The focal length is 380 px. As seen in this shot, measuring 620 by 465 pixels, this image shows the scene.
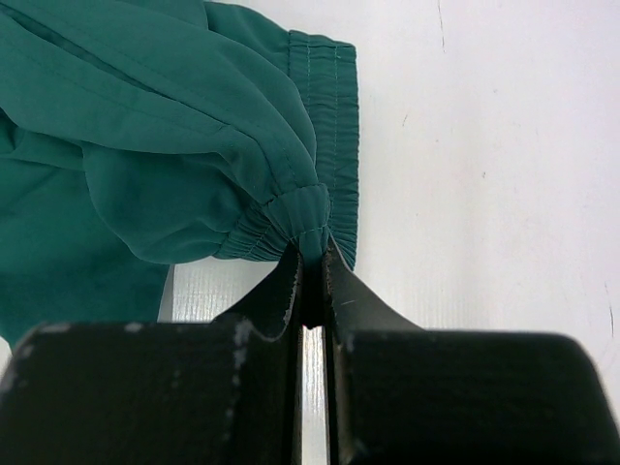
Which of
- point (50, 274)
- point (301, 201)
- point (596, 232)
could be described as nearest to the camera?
point (301, 201)

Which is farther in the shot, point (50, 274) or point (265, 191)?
point (50, 274)

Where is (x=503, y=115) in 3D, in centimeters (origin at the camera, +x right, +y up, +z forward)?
(18.3, 12.1, 36.8)

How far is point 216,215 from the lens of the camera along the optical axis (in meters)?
0.205

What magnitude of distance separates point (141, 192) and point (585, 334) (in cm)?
36.8

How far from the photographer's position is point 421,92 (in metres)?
0.359

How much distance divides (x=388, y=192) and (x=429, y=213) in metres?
0.040

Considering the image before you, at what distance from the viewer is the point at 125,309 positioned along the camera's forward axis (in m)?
0.260

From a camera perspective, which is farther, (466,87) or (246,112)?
(466,87)

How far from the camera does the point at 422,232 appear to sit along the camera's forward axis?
1.053 feet

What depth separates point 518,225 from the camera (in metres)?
0.339

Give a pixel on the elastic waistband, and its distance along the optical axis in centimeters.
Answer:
(329,126), 28.2 centimeters

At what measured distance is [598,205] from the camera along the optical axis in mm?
361

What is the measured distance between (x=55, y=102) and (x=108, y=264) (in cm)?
11.2

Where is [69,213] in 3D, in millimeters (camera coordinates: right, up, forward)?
(-175, 17, 257)

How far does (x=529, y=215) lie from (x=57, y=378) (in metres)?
0.380

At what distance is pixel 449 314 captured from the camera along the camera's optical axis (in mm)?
307

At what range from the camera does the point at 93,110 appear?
0.196 metres
